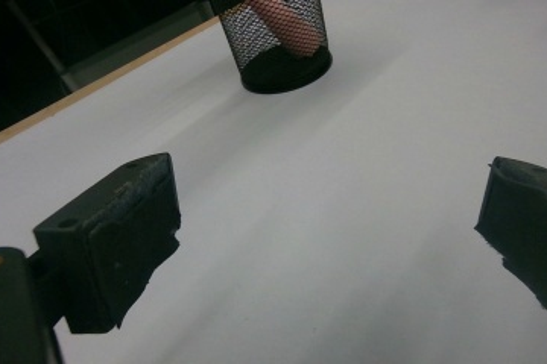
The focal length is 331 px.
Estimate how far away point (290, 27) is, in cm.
24.3
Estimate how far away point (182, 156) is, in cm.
23.7
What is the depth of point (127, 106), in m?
0.32
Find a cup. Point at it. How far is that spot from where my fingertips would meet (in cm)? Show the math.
Where the fingertips would meet: pixel (334, 187), depth ≈ 11.2 cm
Cup: pixel (277, 41), depth ≈ 25.8 cm
Ahead = object depth − fingertip depth = 25.8 − 11.2 = 14.6 cm
Right of the fingertips ≈ -3.2 cm
Down from the fingertips ≈ -11.2 cm
Distance = √(ahead² + right² + down²) = √(14.6² + (-3.2)² + (-11.2)²) = 18.7 cm
